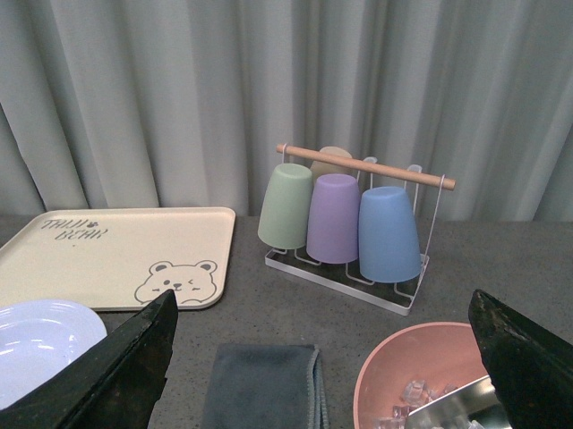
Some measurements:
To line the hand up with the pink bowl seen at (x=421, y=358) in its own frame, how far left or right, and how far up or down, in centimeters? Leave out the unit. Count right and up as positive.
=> 12.1, -21.8
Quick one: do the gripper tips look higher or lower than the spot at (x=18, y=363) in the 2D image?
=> higher
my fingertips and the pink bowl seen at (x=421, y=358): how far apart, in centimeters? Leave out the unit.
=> 29.2
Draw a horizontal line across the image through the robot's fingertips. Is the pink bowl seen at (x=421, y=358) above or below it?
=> below
